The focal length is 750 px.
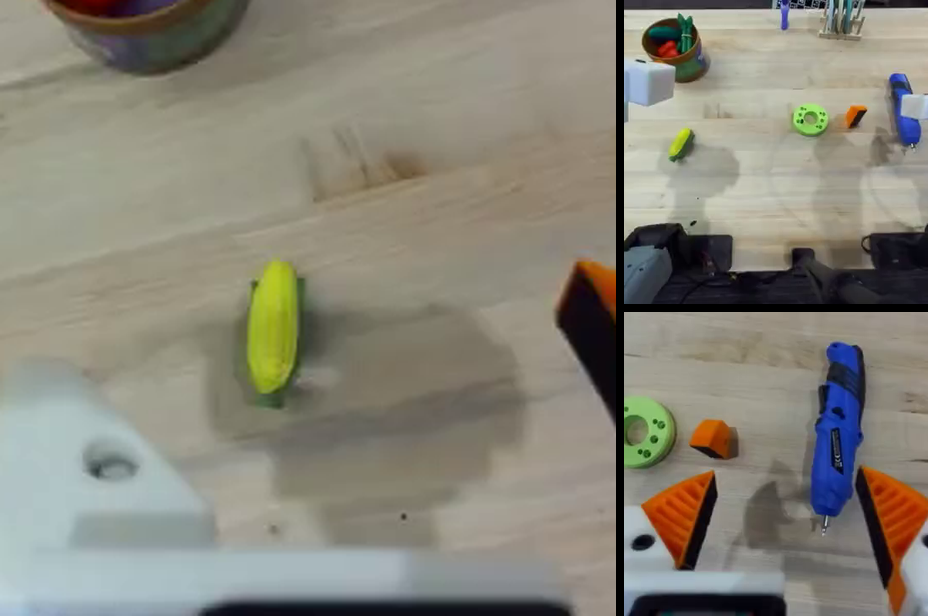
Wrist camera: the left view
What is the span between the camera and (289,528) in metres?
0.48

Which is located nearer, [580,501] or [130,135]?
[580,501]

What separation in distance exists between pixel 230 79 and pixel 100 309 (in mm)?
192

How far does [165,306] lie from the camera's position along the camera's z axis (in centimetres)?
51.0

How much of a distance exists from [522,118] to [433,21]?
9.4 centimetres

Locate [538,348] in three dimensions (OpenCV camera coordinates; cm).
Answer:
(14.6, 2.6, 50.5)

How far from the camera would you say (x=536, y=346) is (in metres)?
0.51

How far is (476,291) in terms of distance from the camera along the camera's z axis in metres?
0.51

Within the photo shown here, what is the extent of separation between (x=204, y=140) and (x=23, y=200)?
14.0 cm

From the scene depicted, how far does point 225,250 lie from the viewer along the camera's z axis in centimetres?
51.7

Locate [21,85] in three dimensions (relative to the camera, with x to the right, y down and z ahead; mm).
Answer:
(-218, -170, 547)

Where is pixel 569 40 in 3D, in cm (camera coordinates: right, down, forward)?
(17.8, -18.5, 54.3)

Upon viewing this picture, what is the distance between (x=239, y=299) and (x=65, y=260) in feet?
0.42

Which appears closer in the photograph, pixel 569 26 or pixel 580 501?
pixel 580 501

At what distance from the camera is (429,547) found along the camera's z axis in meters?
0.48

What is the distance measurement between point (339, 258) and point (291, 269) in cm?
3.7

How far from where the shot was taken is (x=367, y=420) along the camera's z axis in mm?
496

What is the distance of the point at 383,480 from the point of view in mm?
489

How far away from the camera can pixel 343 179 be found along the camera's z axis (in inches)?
20.73

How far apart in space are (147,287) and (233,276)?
61 millimetres
